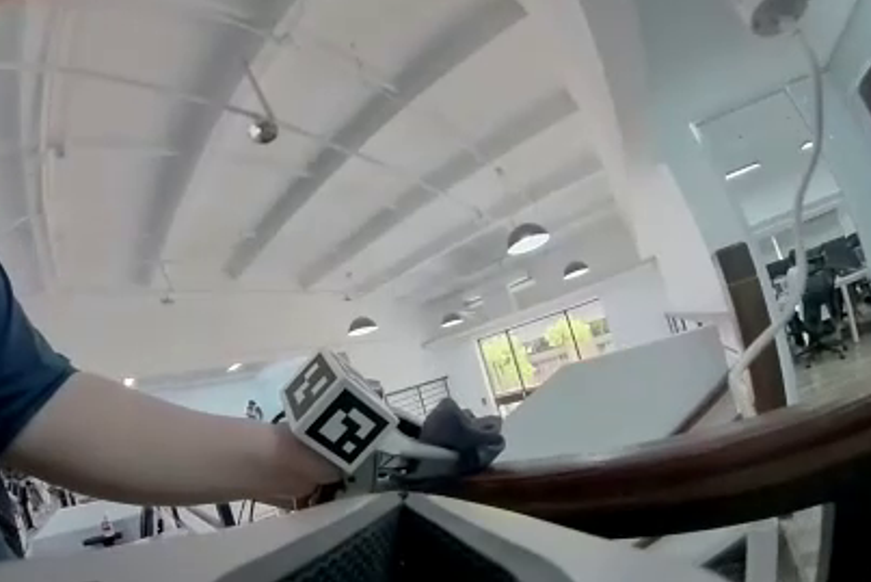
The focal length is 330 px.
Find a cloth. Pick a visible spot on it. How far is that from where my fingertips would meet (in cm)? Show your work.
Where the fingertips would meet: at (392, 493), depth: about 10.7 cm
Cloth: at (450, 429), depth: about 34.7 cm
Forward = object depth - fingertip depth = 34.7 - 10.7 = 24.0 cm
Right of the fingertips: about 4.8 cm
Down from the fingertips: about 4.5 cm
Total distance = sqrt(forward^2 + right^2 + down^2) = sqrt(24.0^2 + 4.8^2 + 4.5^2) = 24.9 cm
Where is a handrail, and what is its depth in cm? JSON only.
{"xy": [662, 490], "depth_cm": 21.3}
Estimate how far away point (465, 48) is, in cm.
224.3
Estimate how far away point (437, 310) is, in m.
6.84
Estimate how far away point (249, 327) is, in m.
5.06
